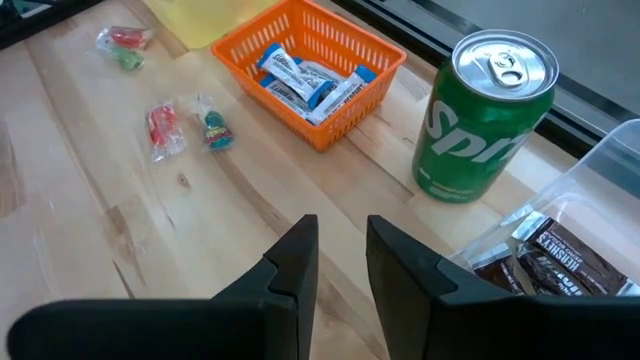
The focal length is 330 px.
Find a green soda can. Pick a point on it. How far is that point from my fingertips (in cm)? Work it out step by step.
Where the fingertips would meet: pixel (350, 234), depth ~ 10.9 cm
Green soda can: pixel (492, 95), depth ~ 16.6 cm
Forward = object depth - fingertip depth = 16.6 - 10.9 = 5.7 cm
Right of the fingertips ~ 7.8 cm
Down from the fingertips ~ -6.1 cm
Distance = sqrt(forward**2 + right**2 + down**2) = sqrt(5.7**2 + 7.8**2 + (-6.1)**2) = 11.4 cm
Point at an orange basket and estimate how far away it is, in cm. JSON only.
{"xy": [318, 38], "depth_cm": 34.6}
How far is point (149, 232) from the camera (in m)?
0.284
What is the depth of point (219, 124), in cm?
32.7
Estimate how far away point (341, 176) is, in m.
0.292
